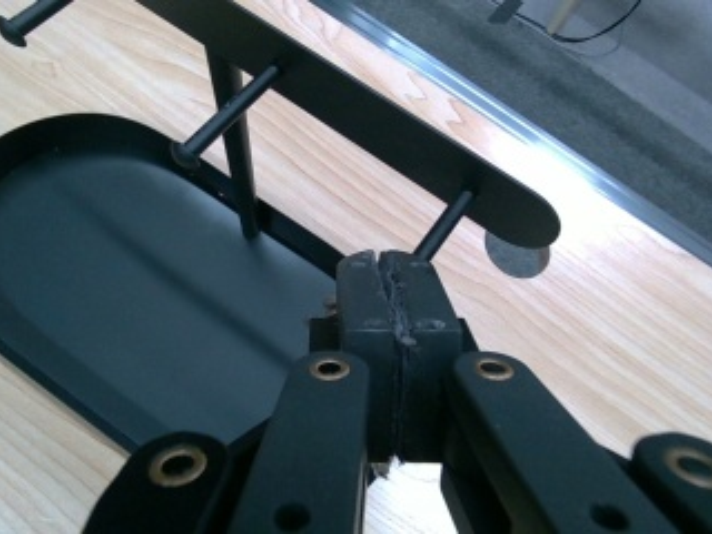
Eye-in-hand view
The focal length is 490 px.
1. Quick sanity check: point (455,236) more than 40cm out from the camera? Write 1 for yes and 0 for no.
0
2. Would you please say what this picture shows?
It shows a black gripper with closed jaws over a light wooden surface, next to a black stand with pegs and a tray-like base.
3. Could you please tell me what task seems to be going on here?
The closed gripper seems to be working at or near one of the pegs on a black rack, though the exact task isn't clear.
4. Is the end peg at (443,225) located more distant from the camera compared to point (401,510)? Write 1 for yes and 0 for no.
0
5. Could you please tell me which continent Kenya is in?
Kenya is in Africa.
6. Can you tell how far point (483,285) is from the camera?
33.4cm
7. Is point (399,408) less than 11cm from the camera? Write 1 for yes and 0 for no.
1
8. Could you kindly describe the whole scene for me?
A black two-fingered gripper with brass-coloured pivot rings reaches in from the bottom of the view, its worn jaws closed. Beyond it, a black rack with a rounded bar, several pegs and a shallow tray-like base stands on a light wood-grain surface. Past the metallic-looking edge of the surface, a grey floor and a dark cable can be seen.
